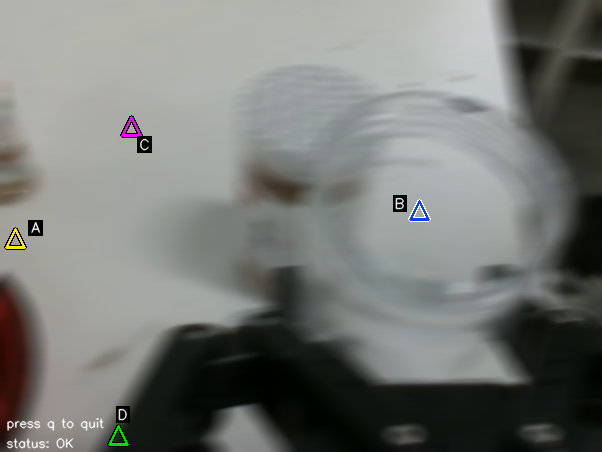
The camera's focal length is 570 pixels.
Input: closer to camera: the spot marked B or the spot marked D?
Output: The spot marked D.
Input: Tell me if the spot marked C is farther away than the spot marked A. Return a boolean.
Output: True
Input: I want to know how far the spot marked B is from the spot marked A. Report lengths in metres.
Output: 0.255m.
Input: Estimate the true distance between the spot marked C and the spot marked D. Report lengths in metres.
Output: 0.338m.
